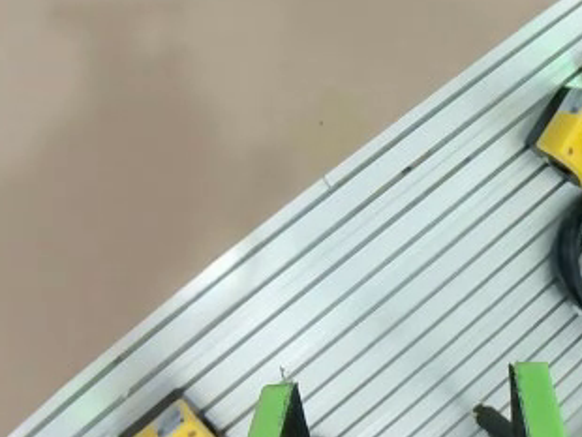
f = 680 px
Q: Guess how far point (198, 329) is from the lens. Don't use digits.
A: Twenty-three inches.
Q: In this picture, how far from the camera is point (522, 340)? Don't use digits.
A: Twenty-seven inches.
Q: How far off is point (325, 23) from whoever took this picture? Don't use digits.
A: Seventeen inches.
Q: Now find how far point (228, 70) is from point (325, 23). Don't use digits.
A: Three inches.
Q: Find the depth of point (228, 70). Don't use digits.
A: Sixteen inches.
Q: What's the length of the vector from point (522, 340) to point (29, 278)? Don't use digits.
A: Twenty inches.
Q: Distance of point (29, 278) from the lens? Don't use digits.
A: Sixteen inches.
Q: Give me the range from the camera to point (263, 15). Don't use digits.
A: Sixteen inches.
